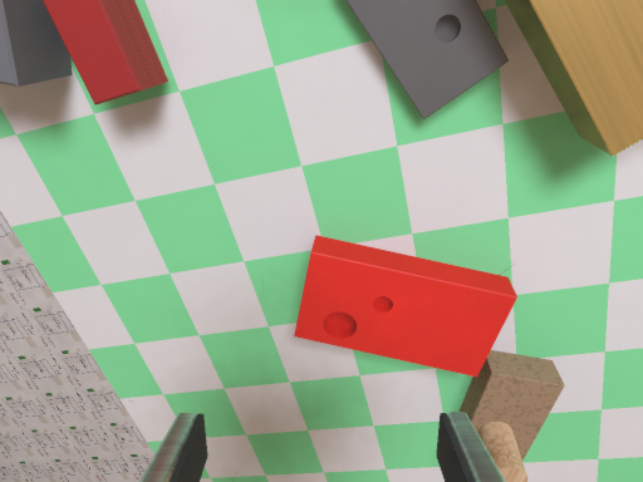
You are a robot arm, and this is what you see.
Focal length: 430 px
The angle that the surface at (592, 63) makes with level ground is 0°.
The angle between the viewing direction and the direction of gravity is 29°.
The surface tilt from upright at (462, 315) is 90°.
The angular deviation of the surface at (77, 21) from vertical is 90°.
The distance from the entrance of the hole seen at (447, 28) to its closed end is 0.4 cm.
